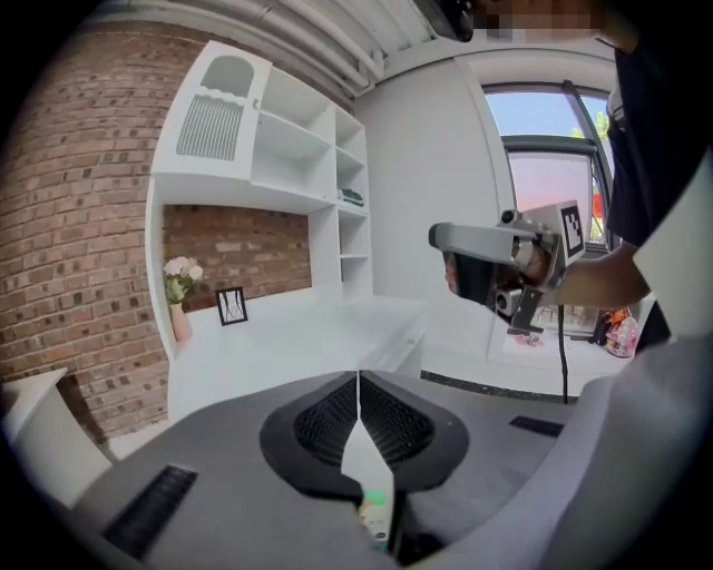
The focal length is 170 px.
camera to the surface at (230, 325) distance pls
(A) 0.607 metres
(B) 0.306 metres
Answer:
A
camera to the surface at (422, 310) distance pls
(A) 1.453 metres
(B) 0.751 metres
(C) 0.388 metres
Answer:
B
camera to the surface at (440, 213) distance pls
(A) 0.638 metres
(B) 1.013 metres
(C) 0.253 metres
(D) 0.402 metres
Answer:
B
